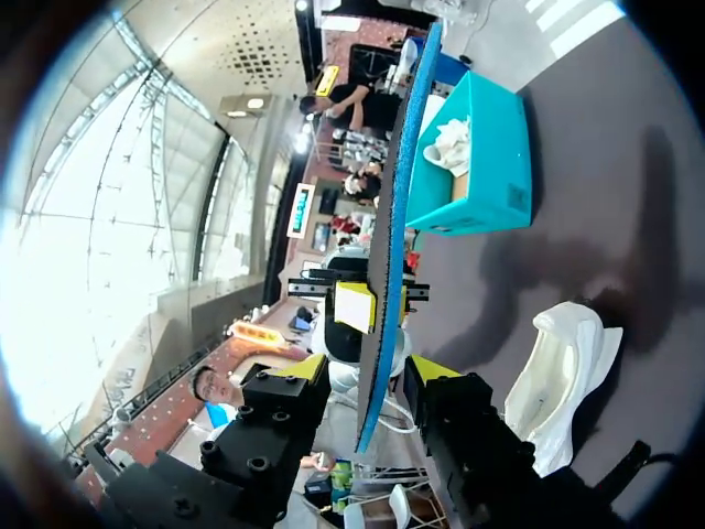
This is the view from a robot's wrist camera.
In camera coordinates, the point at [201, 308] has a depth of 184.5 inches.
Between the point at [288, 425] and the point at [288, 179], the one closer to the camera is the point at [288, 425].
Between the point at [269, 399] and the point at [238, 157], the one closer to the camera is the point at [269, 399].
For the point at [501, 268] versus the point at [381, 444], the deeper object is the point at [381, 444].
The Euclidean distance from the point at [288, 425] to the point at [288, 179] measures 303.2 inches.
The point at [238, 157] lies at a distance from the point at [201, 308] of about 167.0 inches.
